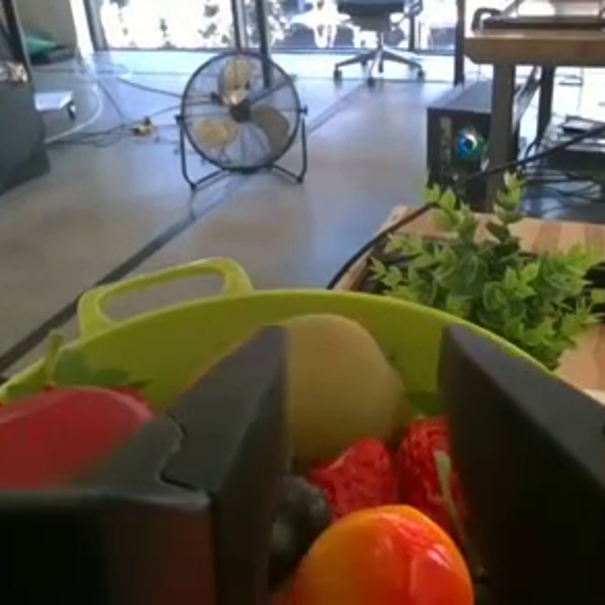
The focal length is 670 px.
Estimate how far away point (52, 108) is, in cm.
391.9
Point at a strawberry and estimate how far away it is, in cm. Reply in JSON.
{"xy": [357, 479], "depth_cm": 13.6}
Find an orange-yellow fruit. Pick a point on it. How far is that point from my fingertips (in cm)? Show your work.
Where the fingertips would meet: at (375, 355), depth ≈ 11.0 cm
Orange-yellow fruit: at (384, 560), depth ≈ 10.6 cm
Ahead = object depth − fingertip depth = 10.6 − 11.0 = -0.4 cm
Right of the fingertips ≈ 0.1 cm
Down from the fingertips ≈ 3.2 cm
Straight-line distance = √(ahead² + right² + down²) = √((-0.4)² + 0.1² + 3.2²) = 3.2 cm
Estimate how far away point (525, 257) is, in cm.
35.8
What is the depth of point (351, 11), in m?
4.122
